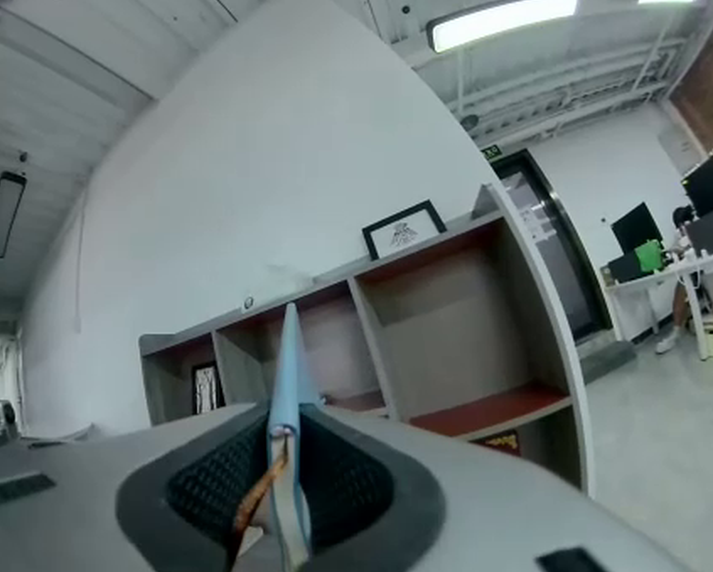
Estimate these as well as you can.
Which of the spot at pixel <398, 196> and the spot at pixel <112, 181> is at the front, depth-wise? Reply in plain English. Pretty sure it's the spot at pixel <398, 196>.
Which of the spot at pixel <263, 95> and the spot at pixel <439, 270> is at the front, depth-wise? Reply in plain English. Pretty sure it's the spot at pixel <439, 270>.
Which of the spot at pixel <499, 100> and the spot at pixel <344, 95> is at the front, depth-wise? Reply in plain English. Pretty sure it's the spot at pixel <344, 95>.
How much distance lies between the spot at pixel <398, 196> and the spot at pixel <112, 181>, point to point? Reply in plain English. 167.7 cm or so.
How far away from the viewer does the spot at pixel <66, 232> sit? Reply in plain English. 125.3 cm from the camera.
